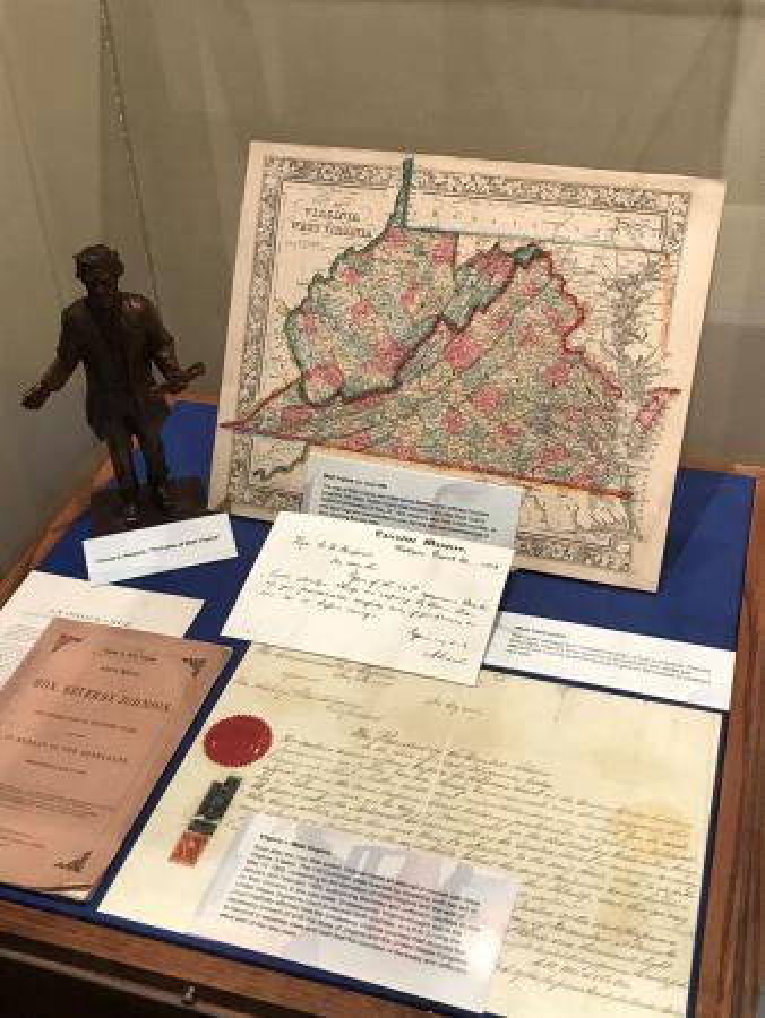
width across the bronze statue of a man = 0.14 m
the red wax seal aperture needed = 0.05 m
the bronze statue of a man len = 0.21 m
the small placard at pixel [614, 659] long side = 0.18 m
